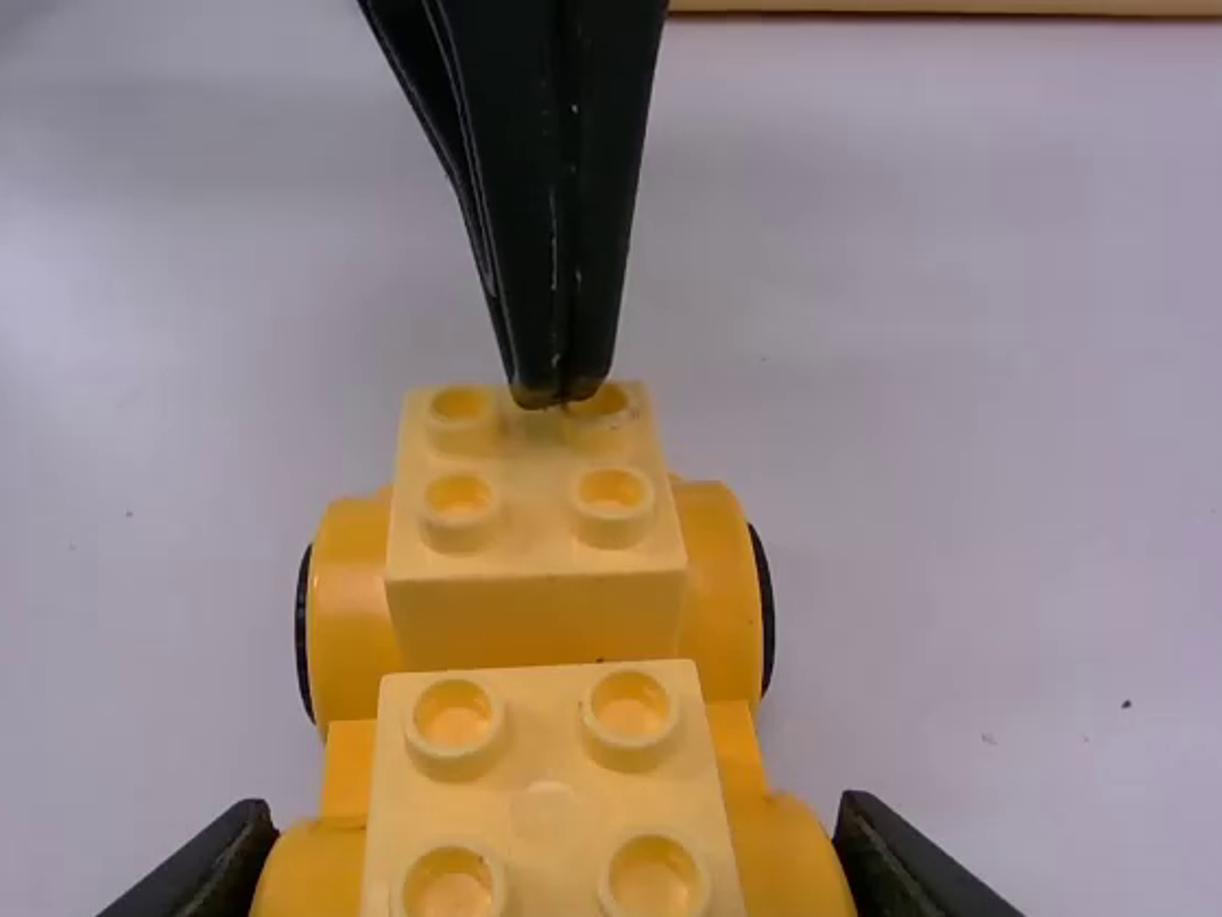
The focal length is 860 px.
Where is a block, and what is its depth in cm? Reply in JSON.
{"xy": [548, 904], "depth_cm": 7.1}
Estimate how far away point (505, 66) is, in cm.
7.8
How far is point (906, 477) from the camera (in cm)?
15.5
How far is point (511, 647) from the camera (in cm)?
9.6
